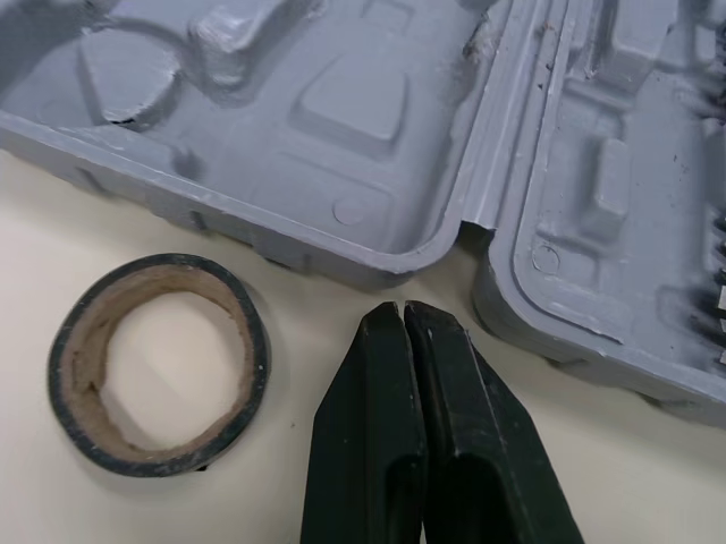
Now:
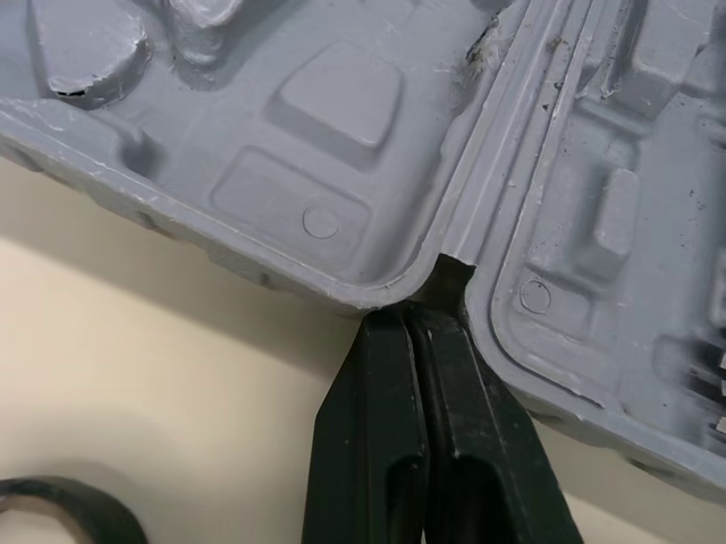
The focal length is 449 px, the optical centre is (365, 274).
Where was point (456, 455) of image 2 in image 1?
on the gripper
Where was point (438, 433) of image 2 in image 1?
on the gripper
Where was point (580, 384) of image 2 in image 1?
moved
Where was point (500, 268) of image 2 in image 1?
moved
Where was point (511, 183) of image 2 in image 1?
moved
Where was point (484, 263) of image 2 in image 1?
moved
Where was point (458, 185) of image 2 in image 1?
moved
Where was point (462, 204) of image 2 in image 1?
moved
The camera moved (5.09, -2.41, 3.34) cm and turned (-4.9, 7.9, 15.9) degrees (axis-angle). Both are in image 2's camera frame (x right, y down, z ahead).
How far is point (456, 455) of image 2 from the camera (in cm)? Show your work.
Match in image 1: it moves with the camera, so can't triangulate
Depth by eye ≈ 5.6 cm
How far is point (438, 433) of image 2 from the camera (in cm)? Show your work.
Match in image 1: it moves with the camera, so can't triangulate
Depth by eye ≈ 6.1 cm
